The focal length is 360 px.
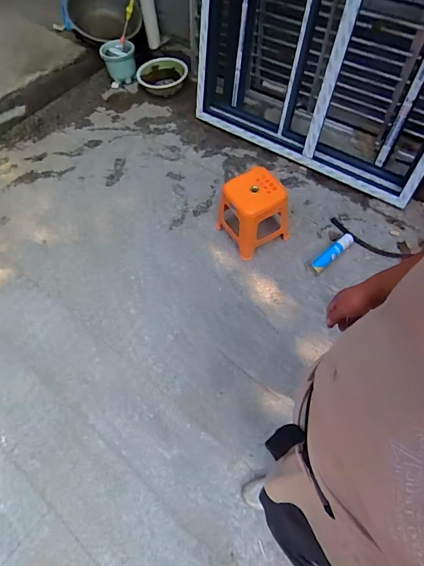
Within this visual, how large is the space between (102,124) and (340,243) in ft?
5.932

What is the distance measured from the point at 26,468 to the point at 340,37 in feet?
8.191

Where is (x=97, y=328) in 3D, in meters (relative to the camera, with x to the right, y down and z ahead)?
(-0.547, 0.216, 1.732)

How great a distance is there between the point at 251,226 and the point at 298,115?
1.156 metres

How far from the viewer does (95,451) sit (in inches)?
58.30

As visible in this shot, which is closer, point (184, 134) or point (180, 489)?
point (180, 489)

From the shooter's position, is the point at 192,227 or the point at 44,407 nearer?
the point at 44,407

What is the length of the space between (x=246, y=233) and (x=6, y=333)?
1.251 m

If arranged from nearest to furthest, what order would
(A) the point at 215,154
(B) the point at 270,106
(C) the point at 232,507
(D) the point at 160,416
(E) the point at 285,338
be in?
(C) the point at 232,507
(D) the point at 160,416
(E) the point at 285,338
(A) the point at 215,154
(B) the point at 270,106

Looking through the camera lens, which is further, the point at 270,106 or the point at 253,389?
the point at 270,106

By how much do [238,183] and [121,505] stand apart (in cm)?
146.1

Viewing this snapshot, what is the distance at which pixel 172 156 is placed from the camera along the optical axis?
2.334 meters

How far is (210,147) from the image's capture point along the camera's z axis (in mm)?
2332

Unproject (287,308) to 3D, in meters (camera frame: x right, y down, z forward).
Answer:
(0.367, 0.124, 1.761)

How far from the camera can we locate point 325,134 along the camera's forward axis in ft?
8.365

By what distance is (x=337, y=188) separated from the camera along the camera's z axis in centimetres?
215.6

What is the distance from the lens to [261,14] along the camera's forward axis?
2283 millimetres

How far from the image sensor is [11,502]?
1.396 m

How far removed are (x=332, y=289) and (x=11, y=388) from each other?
1.574 metres

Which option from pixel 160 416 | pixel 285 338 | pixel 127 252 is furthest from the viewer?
pixel 127 252

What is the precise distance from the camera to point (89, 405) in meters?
1.567

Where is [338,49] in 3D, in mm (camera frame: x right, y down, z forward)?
(673, -1234, 1919)

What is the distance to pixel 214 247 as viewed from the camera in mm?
1936
